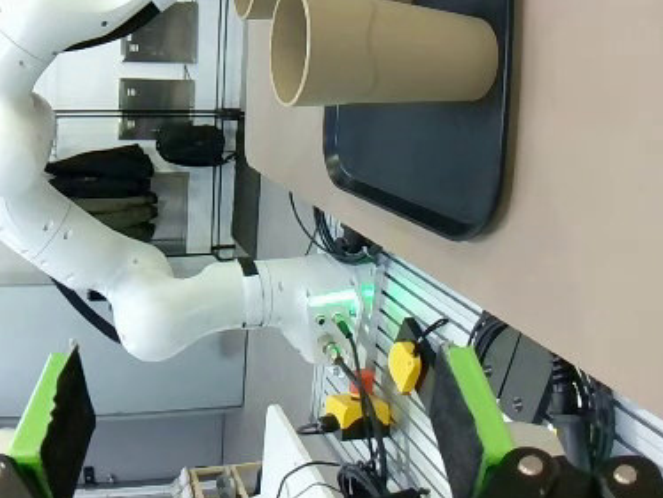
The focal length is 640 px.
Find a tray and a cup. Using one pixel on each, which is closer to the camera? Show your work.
Tray: at (424, 160), depth ≈ 56.4 cm
Cup: at (341, 48), depth ≈ 40.7 cm
Compare the depths: 40.7 < 56.4
Answer: cup
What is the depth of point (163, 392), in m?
4.367
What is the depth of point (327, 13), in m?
0.405
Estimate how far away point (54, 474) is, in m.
0.110
